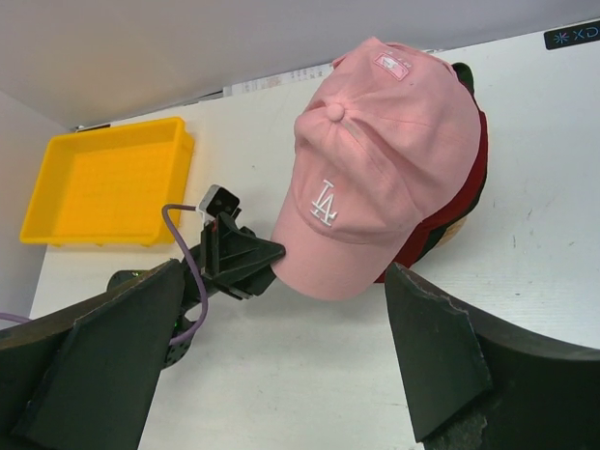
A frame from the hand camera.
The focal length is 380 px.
Comparing how far the spot at (262, 148) and the spot at (498, 351) are from the camera, the nearer is the spot at (498, 351).
The spot at (144, 118) has a depth from the camera of 86 cm.
The picture puts the spot at (530, 254) at a depth of 48 cm.
Of the spot at (159, 169) and the spot at (345, 357), the camera is farther from the spot at (159, 169).
The segment joining the spot at (530, 254) and the spot at (345, 357) has a length of 28 cm.
